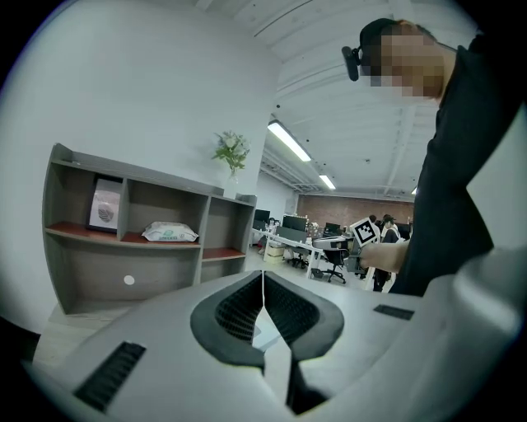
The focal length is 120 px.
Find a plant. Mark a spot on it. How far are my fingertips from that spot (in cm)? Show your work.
Where the fingertips would meet: pixel (270, 268), depth ~ 11.0 cm
Plant: pixel (230, 157), depth ~ 53.5 cm
Forward = object depth - fingertip depth = 53.5 - 11.0 = 42.5 cm
Right of the fingertips ~ -15.2 cm
Down from the fingertips ~ -30.5 cm
Distance = sqrt(forward**2 + right**2 + down**2) = sqrt(42.5**2 + (-15.2)**2 + (-30.5)**2) = 54.5 cm
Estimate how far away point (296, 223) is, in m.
2.758
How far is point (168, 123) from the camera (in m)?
0.404
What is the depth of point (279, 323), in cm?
8.4
